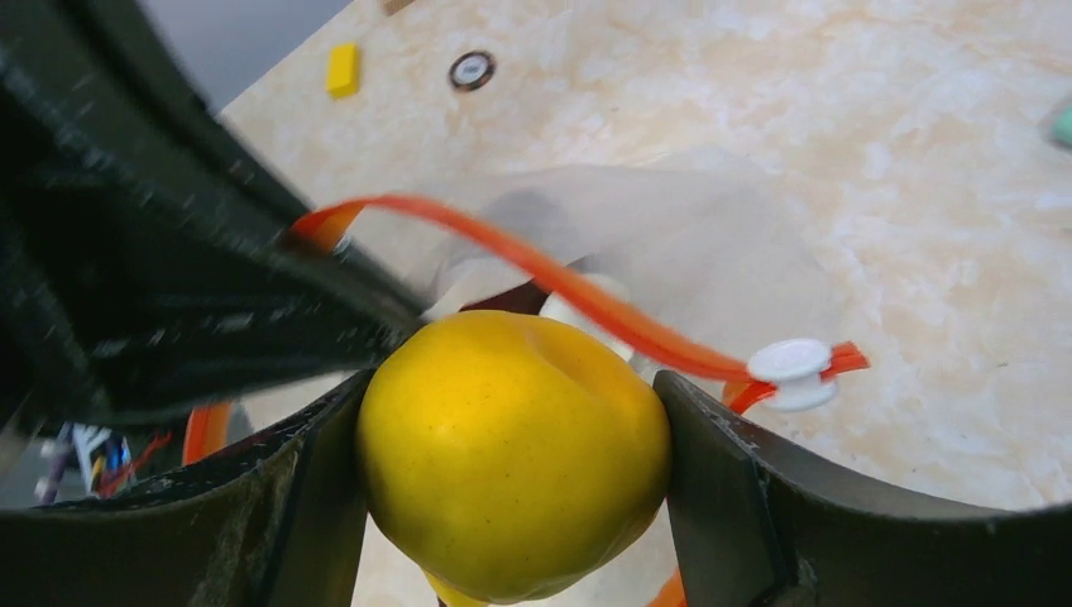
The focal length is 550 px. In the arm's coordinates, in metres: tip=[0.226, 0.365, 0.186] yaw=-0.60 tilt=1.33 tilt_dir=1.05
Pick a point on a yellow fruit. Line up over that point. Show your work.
Yellow fruit: pixel (515, 429)
Going straight down, the gripper lands at: (521, 382)
Gap right in the image ≈ 0.011 m
Gap up in the image ≈ -0.023 m
Image right, in the arm's axes = (cos(yaw), sin(yaw)) = (cos(-0.60), sin(-0.60)) = (0.825, -0.565)
Image up, in the arm's axes = (-sin(yaw), cos(yaw)) = (0.565, 0.825)
Move = gap right × image right + gap up × image up = 0.011 × (0.825, -0.565) + (-0.023) × (0.565, 0.825) = (-0.004, -0.025) m
New position = tip + move = (0.226, 0.365) + (-0.004, -0.025) = (0.222, 0.340) m
Length of the move = √((-0.004)² + (-0.025)²) = 0.025 m
Already lined up (within 0.02 m)? 0.025 ≥ 0.02, so no
